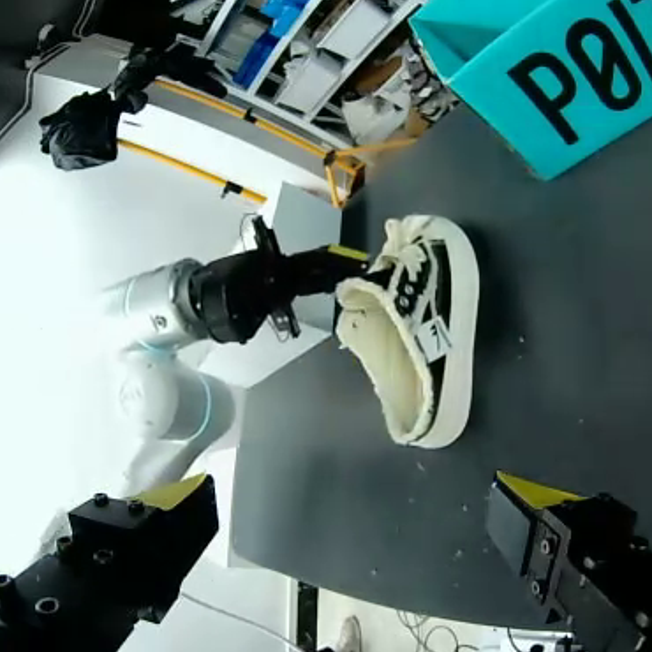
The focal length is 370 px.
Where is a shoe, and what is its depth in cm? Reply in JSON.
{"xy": [416, 348], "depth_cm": 32.0}
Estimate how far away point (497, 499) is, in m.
0.103
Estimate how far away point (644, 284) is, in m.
0.219
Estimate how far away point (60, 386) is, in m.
1.234
